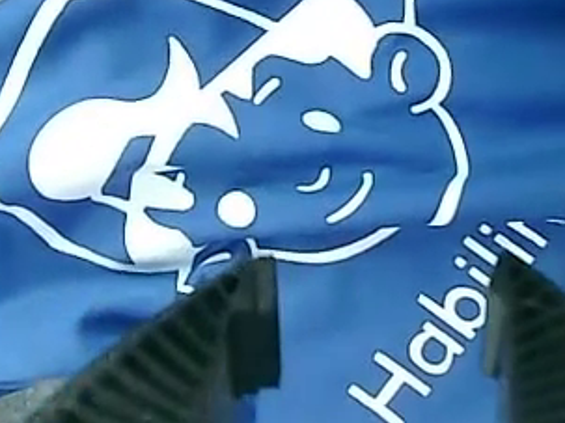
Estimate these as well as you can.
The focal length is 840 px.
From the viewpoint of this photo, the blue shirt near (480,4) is 21.8 centimeters away.
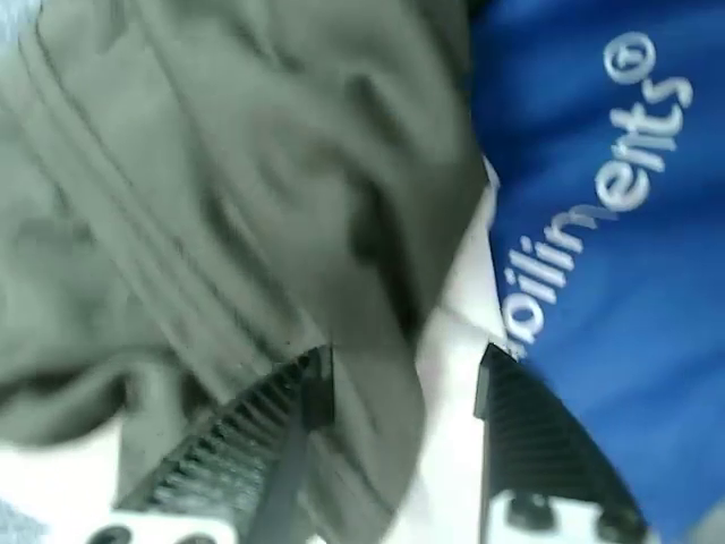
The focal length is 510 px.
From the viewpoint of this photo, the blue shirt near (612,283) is 16.3 centimeters away.
